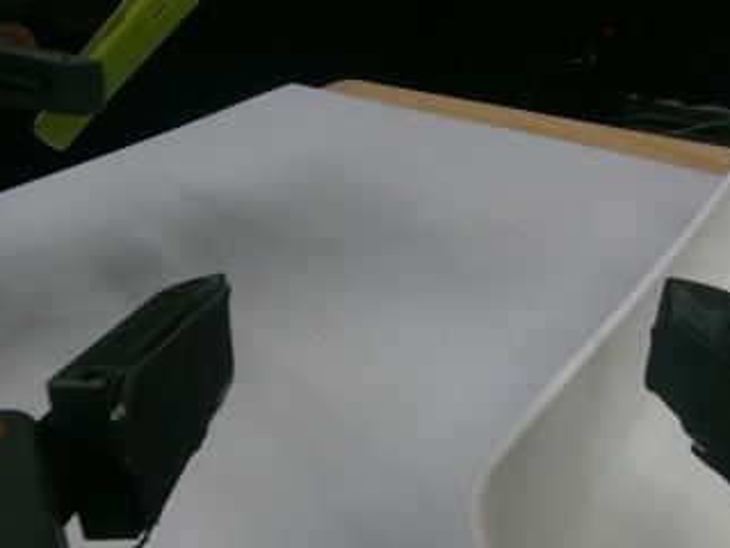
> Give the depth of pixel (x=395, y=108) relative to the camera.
About 55.1 cm
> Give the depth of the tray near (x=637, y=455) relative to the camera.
About 19.2 cm
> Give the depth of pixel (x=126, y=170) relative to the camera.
About 51.0 cm
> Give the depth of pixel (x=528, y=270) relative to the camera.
About 29.7 cm
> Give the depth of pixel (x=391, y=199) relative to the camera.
About 38.8 cm
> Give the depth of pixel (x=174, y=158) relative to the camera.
About 51.6 cm
